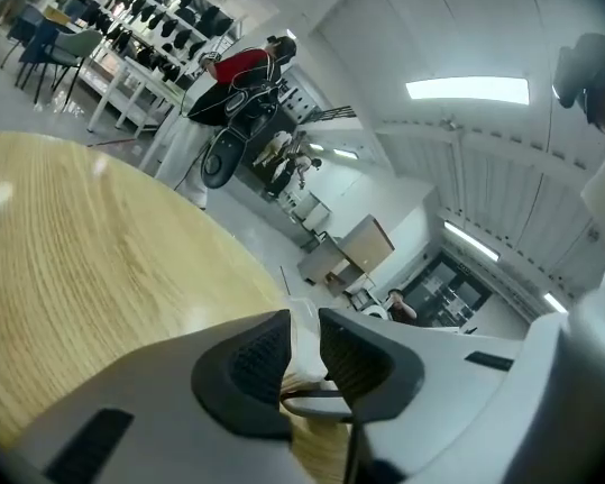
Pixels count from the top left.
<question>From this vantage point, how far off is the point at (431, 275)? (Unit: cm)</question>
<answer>418.2 centimetres</answer>
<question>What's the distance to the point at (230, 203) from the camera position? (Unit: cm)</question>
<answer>242.6 centimetres</answer>
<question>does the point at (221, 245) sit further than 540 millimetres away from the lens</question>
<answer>no</answer>
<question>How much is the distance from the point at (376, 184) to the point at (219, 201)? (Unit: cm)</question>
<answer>335.8 centimetres</answer>
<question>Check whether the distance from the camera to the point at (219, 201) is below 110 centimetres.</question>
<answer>no</answer>
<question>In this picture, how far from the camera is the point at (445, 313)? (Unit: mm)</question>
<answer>3543 millimetres</answer>
